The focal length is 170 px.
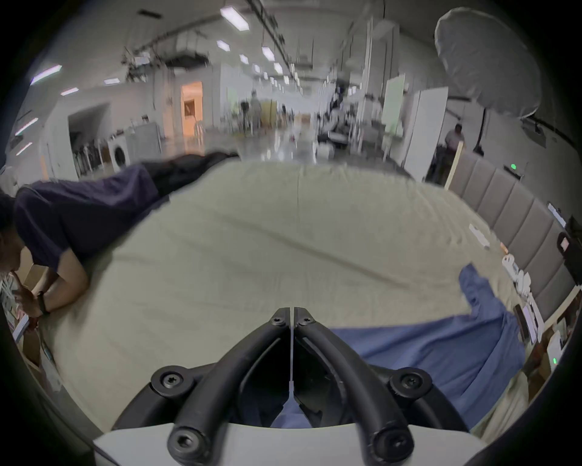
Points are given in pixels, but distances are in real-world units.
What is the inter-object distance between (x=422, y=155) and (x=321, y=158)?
1816mm

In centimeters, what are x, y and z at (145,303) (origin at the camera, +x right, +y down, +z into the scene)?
(-25.4, 12.2, 21.5)

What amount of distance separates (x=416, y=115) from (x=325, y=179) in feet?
11.110

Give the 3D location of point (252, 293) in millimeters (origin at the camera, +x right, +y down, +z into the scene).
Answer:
(-63, 97, 266)

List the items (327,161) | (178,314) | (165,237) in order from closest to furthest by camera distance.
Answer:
(178,314) < (165,237) < (327,161)

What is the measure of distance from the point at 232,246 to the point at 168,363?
0.249 m

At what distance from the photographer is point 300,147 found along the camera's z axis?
11.519 ft

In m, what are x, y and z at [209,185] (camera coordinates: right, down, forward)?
(-0.302, -0.178, 0.580)

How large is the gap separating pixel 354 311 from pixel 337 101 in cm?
407.5

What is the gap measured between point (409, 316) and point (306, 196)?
1.448 ft

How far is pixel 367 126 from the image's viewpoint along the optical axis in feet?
10.281

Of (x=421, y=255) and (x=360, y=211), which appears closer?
(x=421, y=255)

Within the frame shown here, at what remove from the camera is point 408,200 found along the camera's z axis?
621 millimetres

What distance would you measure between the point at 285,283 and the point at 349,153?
3.881 meters

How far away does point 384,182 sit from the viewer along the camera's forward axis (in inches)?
29.85

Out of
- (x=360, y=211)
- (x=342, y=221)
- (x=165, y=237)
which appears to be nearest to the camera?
(x=165, y=237)

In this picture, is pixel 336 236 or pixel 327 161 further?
pixel 327 161

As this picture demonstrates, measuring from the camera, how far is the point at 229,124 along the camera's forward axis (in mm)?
5301

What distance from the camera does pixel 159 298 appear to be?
22.9 centimetres

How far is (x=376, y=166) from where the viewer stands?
2898mm

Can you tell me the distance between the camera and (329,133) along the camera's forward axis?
339.5 centimetres

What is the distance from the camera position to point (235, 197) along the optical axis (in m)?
0.514

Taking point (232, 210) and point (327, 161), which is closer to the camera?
point (232, 210)
